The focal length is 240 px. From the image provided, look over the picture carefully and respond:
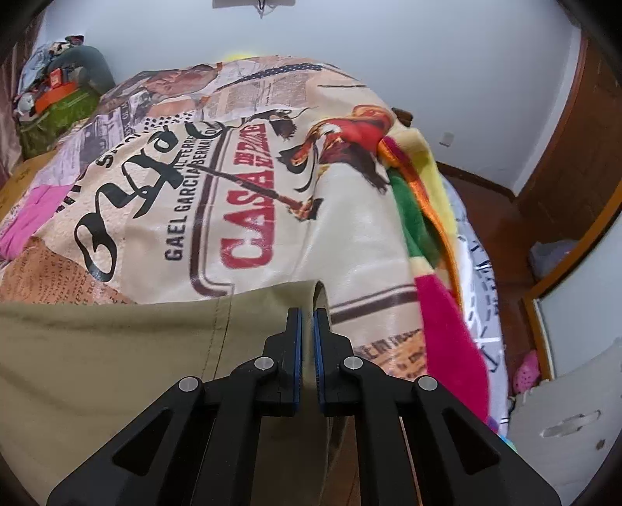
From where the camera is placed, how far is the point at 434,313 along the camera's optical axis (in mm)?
153

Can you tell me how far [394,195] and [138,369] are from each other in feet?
0.833

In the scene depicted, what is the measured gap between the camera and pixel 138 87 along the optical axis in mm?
366

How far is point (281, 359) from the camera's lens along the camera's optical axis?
8.1 centimetres

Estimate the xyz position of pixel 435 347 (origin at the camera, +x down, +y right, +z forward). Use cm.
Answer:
(6.0, 8.7, 13.5)

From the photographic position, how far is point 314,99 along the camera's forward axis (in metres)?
0.298

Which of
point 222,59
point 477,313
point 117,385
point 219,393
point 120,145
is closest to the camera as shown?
point 219,393

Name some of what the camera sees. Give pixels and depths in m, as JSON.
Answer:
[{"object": "wooden floor", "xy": [502, 249], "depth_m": 1.037}, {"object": "bedspread", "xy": [253, 195], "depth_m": 0.188}, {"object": "pants", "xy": [117, 362], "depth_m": 0.106}]

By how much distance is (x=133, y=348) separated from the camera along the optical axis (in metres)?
0.112

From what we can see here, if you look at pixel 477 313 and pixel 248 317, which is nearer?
pixel 248 317

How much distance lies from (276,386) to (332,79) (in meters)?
0.429

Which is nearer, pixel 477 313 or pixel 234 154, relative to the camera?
pixel 477 313

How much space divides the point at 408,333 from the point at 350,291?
45mm

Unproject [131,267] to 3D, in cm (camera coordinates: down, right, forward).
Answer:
(0.7, -12.5, 14.1)

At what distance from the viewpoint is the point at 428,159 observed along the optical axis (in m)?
0.235

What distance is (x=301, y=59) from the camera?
1.191 feet

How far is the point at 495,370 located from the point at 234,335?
0.208m

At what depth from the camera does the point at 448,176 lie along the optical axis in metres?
1.388
